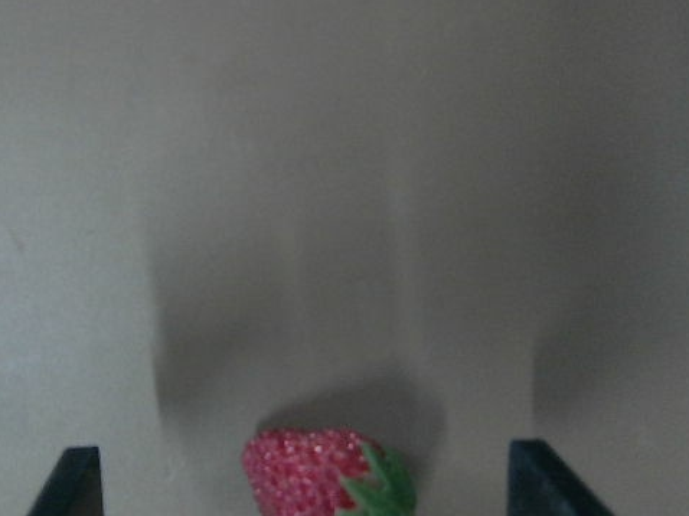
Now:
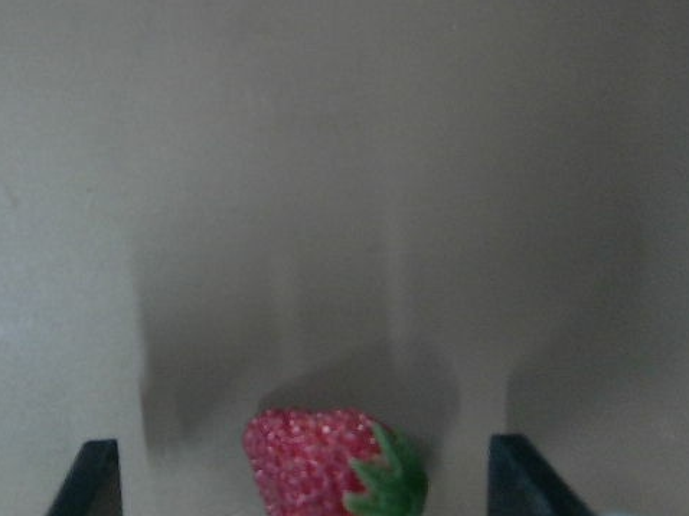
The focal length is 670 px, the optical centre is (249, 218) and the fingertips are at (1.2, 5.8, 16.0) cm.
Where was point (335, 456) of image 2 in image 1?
[326, 474]
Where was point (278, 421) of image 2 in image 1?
[274, 442]
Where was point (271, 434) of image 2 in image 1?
[268, 455]
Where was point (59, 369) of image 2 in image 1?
[68, 398]
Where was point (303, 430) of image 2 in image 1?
[297, 450]
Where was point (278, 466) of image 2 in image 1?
[275, 485]
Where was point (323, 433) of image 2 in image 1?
[316, 452]
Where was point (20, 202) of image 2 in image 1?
[25, 245]
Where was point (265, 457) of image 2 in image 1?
[263, 477]
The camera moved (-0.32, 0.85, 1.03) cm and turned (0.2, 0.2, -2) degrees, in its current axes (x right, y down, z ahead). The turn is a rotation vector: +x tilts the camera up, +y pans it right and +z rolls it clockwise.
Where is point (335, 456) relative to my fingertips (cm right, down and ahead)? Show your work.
In image 1: (326, 474)
Lens distortion: small
Corrected for the turn = (326, 474) rotated by (-0.2, -0.2, 2) degrees = (315, 479)
Disparity in y = 479 - 456 = 23 px
Pixels from centre = 479 - 218 = 261 px
Depth = (focal length * move down - pixels from centre * move ahead) / disparity = (670 * 0.85 - 261 * 1.03) / 23 = (569.5 - 268.83) / 23 = 300.67 / 23 = 13.1 cm
Right of the camera = (x - centre x) * depth / focal length = (335 - 249) * 13.1 / 670 = 1.7 cm
Down from the camera = (y - centre y) * depth / focal length = (456 - 218) * 13.1 / 670 = 4.7 cm
Offset = (right, down, depth) - fingertips = (1.7, 4.7, 13.1) - (1.2, 5.8, 16.0) = (0.5, -1.1, -2.9) cm
Between the fingers? maybe
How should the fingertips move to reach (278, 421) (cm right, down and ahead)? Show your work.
In image 1: (274, 442)
Lens distortion: small
Corrected for the turn = (274, 442) rotated by (-0.2, -0.2, 2) degrees = (264, 445)
Disparity in y = 445 - 421 = 24 px
Pixels from centre = 445 - 218 = 227 px
Depth = (focal length * move down - pixels from centre * move ahead) / disparity = (670 * 0.85 - 227 * 1.03) / 24 = (569.5 - 233.81) / 24 = 335.69 / 24 = 14.0 cm
Right of the camera = (x - centre x) * depth / focal length = (278 - 249) * 14.0 / 670 = 0.6 cm
Down from the camera = (y - centre y) * depth / focal length = (421 - 218) * 14.0 / 670 = 4.2 cm
Offset = (right, down, depth) - fingertips = (0.6, 4.2, 14.0) - (1.2, 5.8, 16.0) = (-0.6, -1.6, -2.0) cm
Between the fingers? maybe
